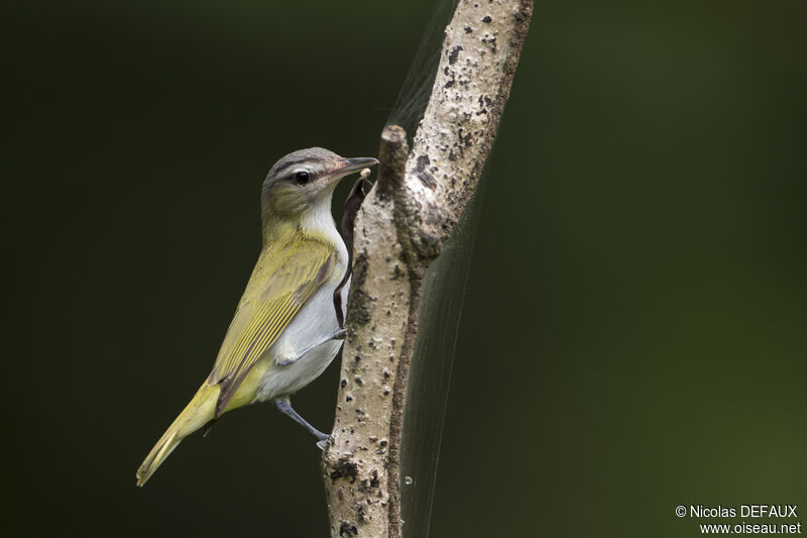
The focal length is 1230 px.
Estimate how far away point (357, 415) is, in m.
0.293
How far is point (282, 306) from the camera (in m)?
0.390
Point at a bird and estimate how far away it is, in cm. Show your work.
Position in the image: (278, 302)
Opposite edges: (142, 483), (339, 156)
Size in pixels = √((339 − 142)² + (483 − 156)²) = 382 px
Physical size ≈ 12.2 cm
Depth = focal length × physical size / size in pixels = 1230 × 12.2 / 382 = 39.3 cm
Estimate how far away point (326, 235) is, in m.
0.416
